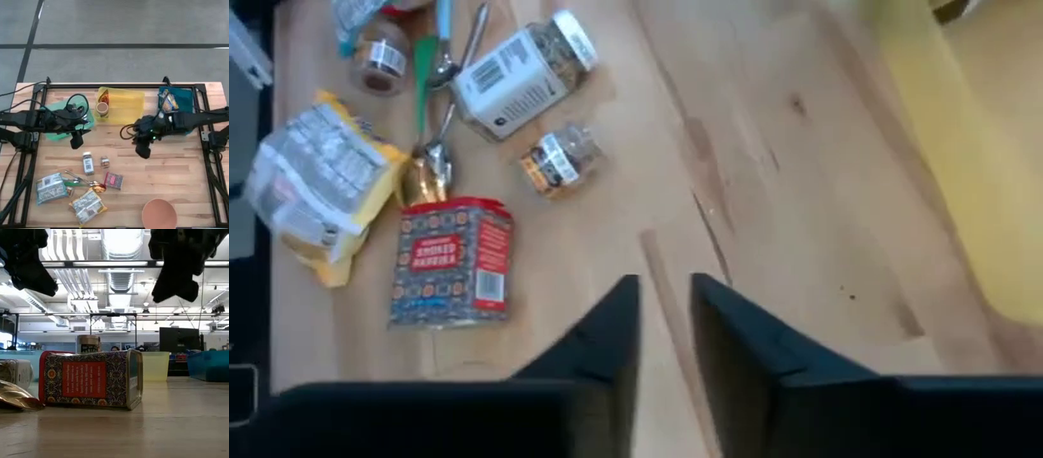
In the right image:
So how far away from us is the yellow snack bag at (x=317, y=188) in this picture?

312 mm

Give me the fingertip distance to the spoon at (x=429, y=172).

279 mm

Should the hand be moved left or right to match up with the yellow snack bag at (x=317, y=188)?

left

